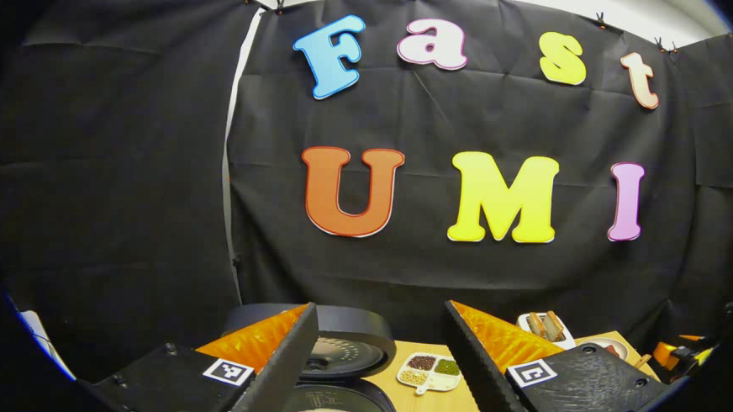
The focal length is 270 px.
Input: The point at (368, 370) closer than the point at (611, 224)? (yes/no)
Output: yes
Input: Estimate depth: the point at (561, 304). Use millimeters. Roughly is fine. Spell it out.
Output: six hundred fifty-one millimetres
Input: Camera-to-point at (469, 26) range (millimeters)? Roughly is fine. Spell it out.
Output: six hundred seventy-six millimetres
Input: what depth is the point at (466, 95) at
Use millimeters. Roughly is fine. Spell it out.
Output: seven hundred nine millimetres
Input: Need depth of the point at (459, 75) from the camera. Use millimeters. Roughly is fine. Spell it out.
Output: seven hundred six millimetres
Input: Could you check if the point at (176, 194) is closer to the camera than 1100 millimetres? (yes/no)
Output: yes
